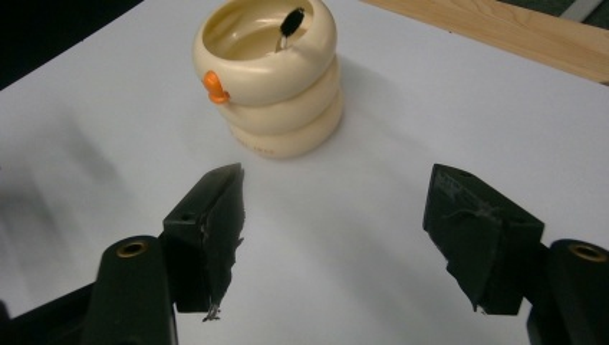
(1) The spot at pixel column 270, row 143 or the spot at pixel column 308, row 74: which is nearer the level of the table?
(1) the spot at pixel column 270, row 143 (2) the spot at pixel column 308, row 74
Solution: 1
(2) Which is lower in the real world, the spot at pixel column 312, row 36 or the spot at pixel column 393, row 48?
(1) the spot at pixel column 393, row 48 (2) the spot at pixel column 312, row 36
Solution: 1
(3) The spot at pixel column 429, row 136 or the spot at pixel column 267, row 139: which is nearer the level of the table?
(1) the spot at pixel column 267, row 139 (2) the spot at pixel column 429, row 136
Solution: 2
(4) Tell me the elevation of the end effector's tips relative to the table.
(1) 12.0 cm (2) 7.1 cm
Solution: 1
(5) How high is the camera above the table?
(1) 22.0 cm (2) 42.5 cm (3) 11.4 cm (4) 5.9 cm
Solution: 1
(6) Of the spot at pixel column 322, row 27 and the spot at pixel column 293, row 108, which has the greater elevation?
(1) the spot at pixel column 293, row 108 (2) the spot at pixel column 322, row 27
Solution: 2
